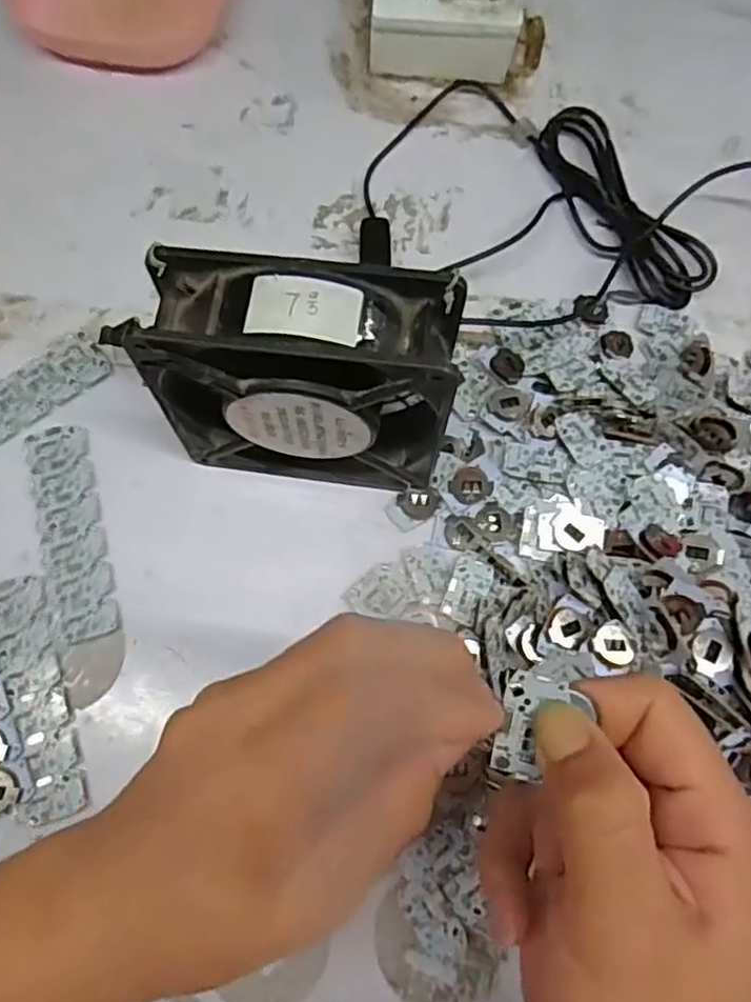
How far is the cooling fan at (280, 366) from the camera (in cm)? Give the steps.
Edge pixels: (99, 341), (460, 383)
True size ≈ 15.6 cm
Size in the image = sqrt((460 - 99)^2 + (383 - 341)^2) = 363 px
Focal length ≈ 680 px
Distance = focal length * true size / size in the image = 680 * 15.6 / 363 = 29.2 cm
